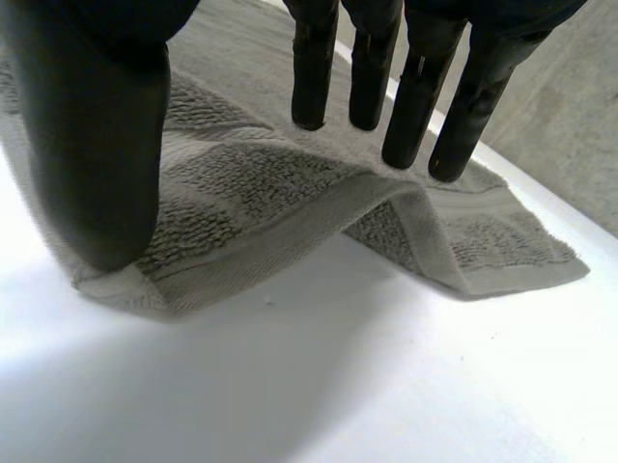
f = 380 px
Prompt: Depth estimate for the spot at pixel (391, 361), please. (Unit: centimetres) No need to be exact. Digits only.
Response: 14

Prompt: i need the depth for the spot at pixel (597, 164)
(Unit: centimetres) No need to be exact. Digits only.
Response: 56

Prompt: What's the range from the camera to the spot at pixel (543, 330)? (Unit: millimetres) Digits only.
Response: 206

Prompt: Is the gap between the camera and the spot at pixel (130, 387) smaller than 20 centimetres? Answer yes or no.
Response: Yes

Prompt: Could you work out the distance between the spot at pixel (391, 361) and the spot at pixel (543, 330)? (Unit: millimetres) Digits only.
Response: 119

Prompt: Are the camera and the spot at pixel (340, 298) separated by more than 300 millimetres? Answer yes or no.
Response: No

